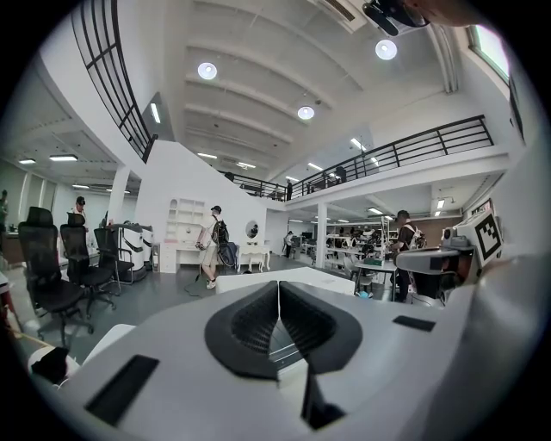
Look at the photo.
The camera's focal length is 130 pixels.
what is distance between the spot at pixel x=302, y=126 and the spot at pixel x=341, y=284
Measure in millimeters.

It comes to 6836 millimeters.

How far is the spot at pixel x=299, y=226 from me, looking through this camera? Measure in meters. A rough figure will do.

7.52 meters from the camera.

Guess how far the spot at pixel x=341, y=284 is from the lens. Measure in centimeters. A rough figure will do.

Maybe 38 centimeters.

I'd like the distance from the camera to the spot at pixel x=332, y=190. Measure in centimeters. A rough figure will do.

It's about 397 centimeters away.

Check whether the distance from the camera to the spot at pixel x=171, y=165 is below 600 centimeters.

yep

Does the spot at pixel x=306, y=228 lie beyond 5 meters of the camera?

yep

